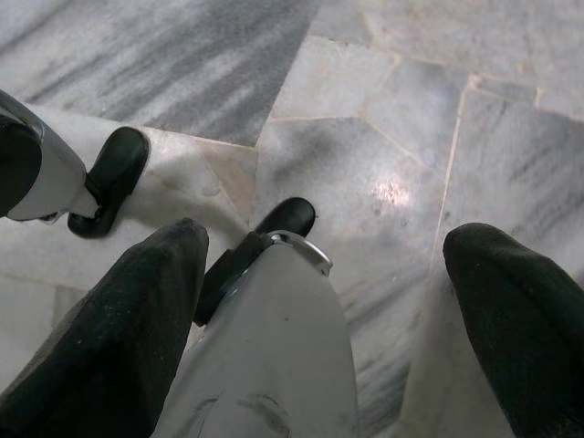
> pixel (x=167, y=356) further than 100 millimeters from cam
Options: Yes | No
No
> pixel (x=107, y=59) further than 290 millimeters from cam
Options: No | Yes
Yes
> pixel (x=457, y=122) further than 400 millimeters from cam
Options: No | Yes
Yes
